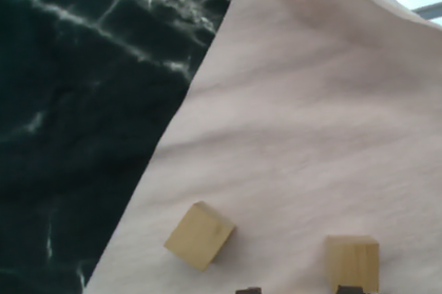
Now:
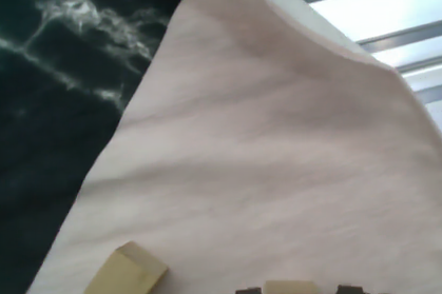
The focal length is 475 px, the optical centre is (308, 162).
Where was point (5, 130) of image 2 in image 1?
[82, 100]
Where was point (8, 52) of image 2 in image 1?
[83, 28]
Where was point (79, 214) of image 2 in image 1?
[152, 177]
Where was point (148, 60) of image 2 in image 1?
[212, 34]
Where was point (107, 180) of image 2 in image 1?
[177, 145]
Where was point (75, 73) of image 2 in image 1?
[145, 46]
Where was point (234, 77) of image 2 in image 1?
[292, 47]
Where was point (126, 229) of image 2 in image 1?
[195, 190]
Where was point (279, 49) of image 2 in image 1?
[332, 20]
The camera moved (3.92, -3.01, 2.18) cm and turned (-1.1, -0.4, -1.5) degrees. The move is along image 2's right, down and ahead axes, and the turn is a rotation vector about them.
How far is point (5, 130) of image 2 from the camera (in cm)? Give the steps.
In image 1: (82, 100)
Lens distortion: small
With the camera's turn undone = (82, 100) rotated by (1.1, 0.4, 1.5) degrees = (87, 85)
Disparity in x = 87 - 5 = 82 px
Pixels from centre = 87 - 308 = -221 px
Depth = (focal length * move right - pixels from centre * move ahead) / disparity = (475 * 3.92 - (-221) * 2.18) / 82 = (1862 - (-481.78)) / 82 = 2343.78 / 82 = 28.6 cm
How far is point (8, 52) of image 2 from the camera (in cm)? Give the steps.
In image 1: (83, 28)
Lens distortion: small
With the camera's turn undone = (83, 28) rotated by (1.1, 0.4, 1.5) degrees = (89, 13)
Disparity in x = 89 - 8 = 81 px
Pixels from centre = 89 - 308 = -219 px
Depth = (focal length * move right - pixels from centre * move ahead) / disparity = (475 * 3.92 - (-219) * 2.18) / 81 = (1862 - (-477.42)) / 81 = 2339.42 / 81 = 28.9 cm
